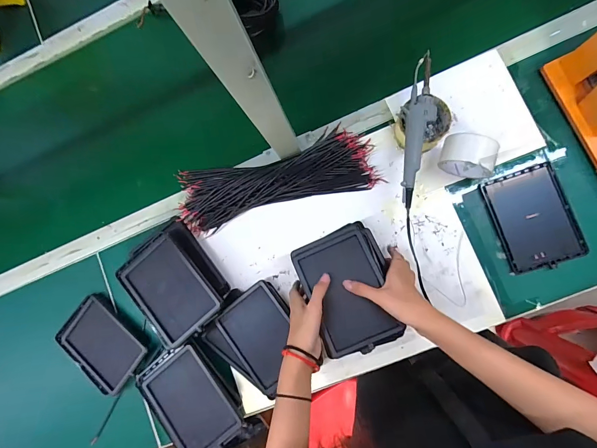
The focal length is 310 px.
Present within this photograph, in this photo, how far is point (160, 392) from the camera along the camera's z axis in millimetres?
563

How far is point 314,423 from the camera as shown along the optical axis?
771 mm

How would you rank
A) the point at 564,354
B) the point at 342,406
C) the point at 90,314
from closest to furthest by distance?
the point at 90,314 < the point at 342,406 < the point at 564,354

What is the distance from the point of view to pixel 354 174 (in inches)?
22.27

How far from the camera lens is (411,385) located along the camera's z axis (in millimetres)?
484

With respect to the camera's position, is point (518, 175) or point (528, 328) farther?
point (528, 328)

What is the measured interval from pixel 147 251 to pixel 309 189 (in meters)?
0.309

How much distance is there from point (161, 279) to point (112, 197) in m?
0.848

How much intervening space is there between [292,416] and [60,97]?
1147 millimetres

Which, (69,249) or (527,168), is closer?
(527,168)

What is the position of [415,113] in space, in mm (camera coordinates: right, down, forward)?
(186, -175, 500)

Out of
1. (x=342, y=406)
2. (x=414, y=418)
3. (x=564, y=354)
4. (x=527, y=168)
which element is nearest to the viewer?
(x=414, y=418)

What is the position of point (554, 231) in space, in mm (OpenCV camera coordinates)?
(425, 12, 522)

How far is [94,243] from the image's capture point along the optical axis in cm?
64.5

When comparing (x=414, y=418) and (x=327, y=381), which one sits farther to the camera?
(x=327, y=381)

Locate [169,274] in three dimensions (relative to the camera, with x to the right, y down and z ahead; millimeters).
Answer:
(-225, 88, 550)

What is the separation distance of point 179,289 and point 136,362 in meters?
0.185

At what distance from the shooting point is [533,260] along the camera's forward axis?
52.4 cm

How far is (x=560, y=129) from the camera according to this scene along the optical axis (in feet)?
1.750

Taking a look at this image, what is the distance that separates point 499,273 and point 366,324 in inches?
10.11

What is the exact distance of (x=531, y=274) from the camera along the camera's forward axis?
0.522m

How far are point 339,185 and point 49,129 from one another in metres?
0.992

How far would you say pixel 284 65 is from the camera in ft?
2.258
